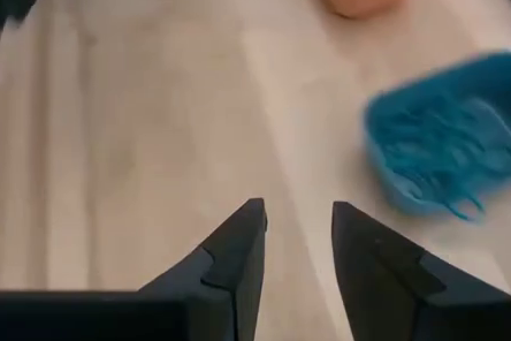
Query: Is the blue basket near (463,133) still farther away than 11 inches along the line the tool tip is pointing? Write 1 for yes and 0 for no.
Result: 0
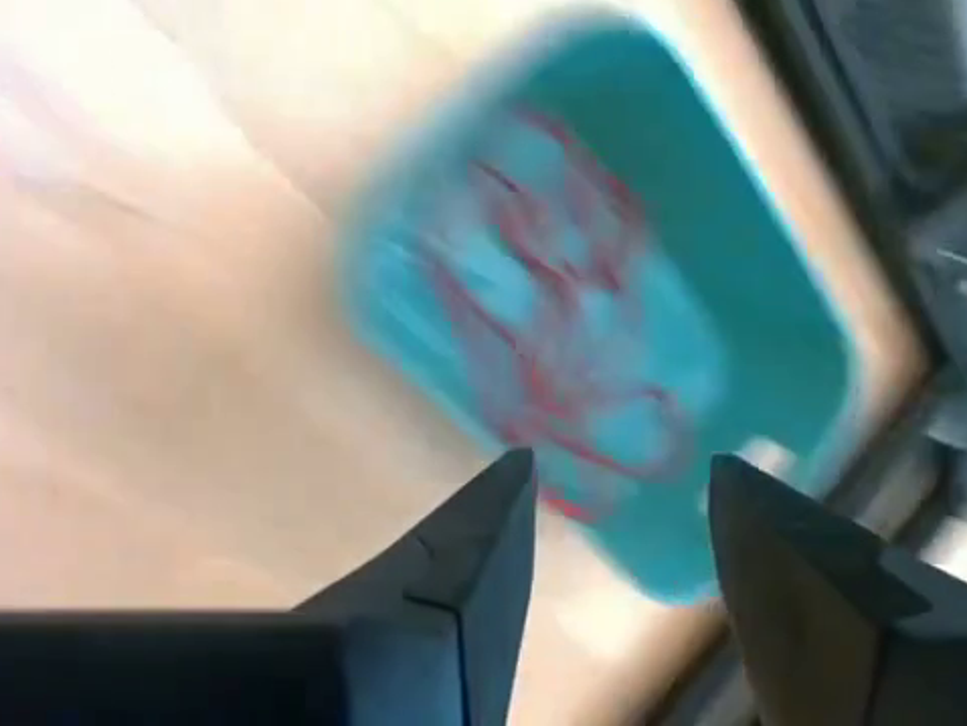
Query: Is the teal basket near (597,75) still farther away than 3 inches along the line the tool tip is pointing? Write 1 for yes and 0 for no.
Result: 1
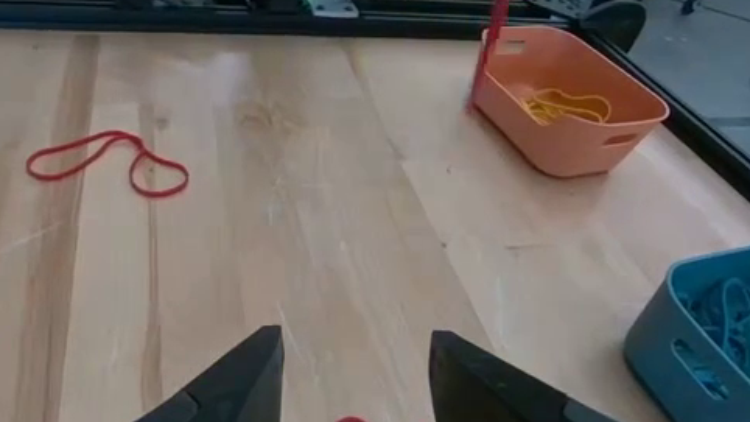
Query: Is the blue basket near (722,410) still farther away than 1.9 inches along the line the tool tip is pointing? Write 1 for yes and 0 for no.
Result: 1
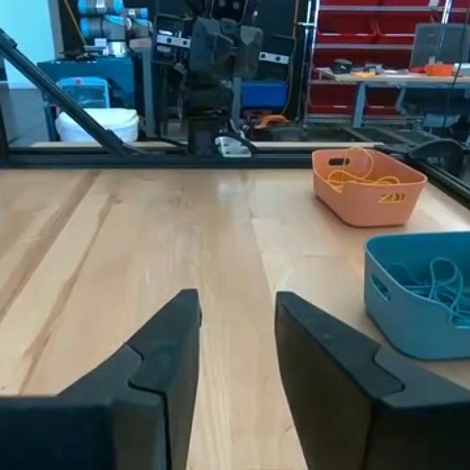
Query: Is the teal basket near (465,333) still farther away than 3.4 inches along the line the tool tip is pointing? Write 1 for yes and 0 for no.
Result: 1
